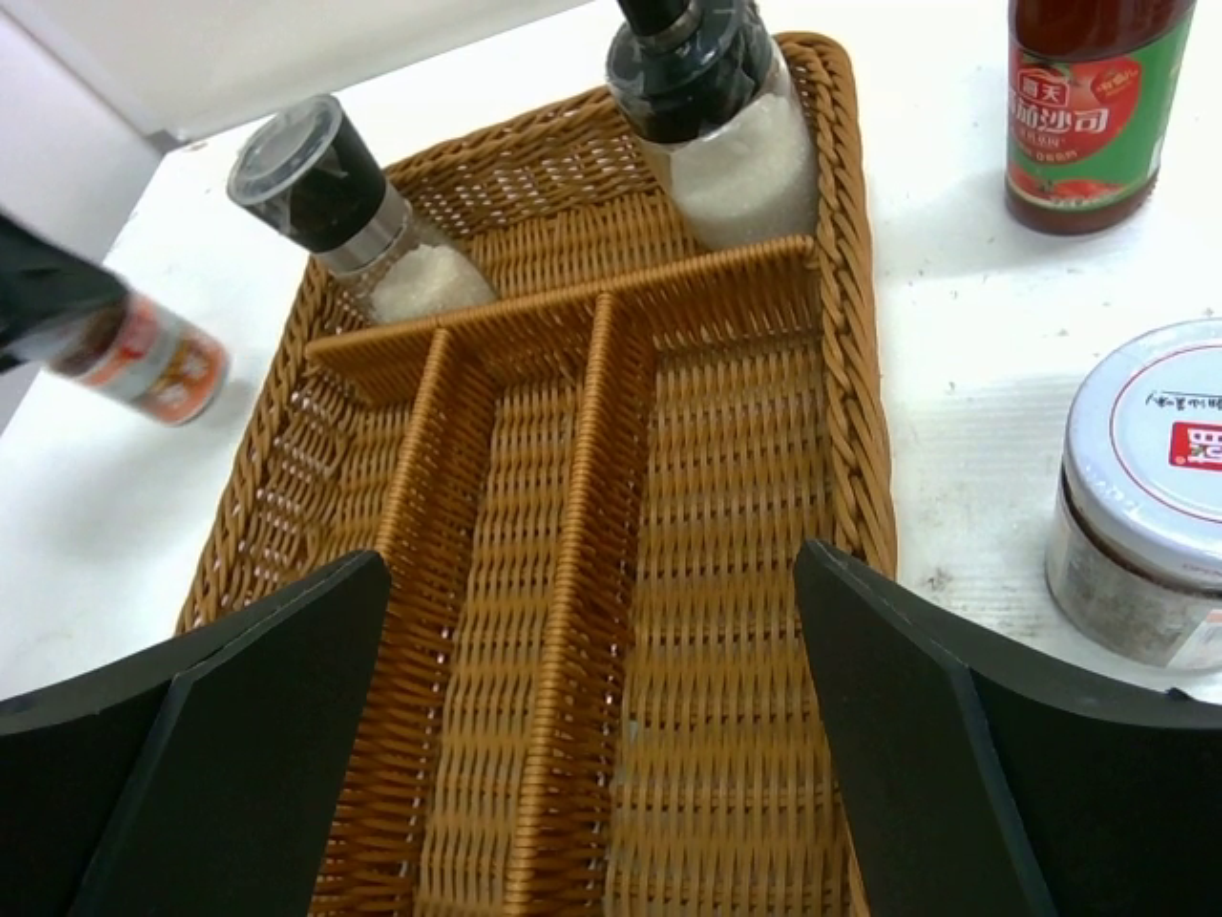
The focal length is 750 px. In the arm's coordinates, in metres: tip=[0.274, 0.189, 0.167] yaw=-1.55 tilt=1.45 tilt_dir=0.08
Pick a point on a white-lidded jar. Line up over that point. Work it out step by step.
White-lidded jar: at (1135, 545)
Spot straight below the gripper: (774, 716)
Gap right in the image ~ 0.103 m
Gap up in the image ~ 0.008 m
Image right, in the arm's axes = (cos(yaw), sin(yaw)) = (cos(-1.55), sin(-1.55)) = (0.021, -1.000)
Image up, in the arm's axes = (-sin(yaw), cos(yaw)) = (1.000, 0.021)
Move = gap right * image right + gap up * image up = 0.103 * (0.021, -1.000) + 0.008 * (1.000, 0.021) = (0.010, -0.103) m
Goal = tip + move = (0.274, 0.189) + (0.010, -0.103) = (0.284, 0.086) m
Length of the move = sqrt(0.010**2 + (-0.103)**2) = 0.103 m
Lined up to begin with (within 0.02 m)? 0.103 >= 0.02, so no
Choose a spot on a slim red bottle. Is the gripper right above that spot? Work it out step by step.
Slim red bottle: at (1093, 62)
Spot straight below the gripper: (774, 716)
Gap right in the image ~ 0.146 m
Gap up in the image ~ 0.169 m
Image right, in the arm's axes = (cos(yaw), sin(yaw)) = (cos(-1.55), sin(-1.55)) = (0.021, -1.000)
Image up, in the arm's axes = (-sin(yaw), cos(yaw)) = (1.000, 0.021)
Move = gap right * image right + gap up * image up = 0.146 * (0.021, -1.000) + 0.169 * (1.000, 0.021) = (0.172, -0.142) m
Goal = tip + move = (0.274, 0.189) + (0.172, -0.142) = (0.446, 0.047) m
Length of the move = sqrt(0.172**2 + (-0.142)**2) = 0.223 m
Lined up (within 0.02 m)? 0.223 >= 0.02, so no
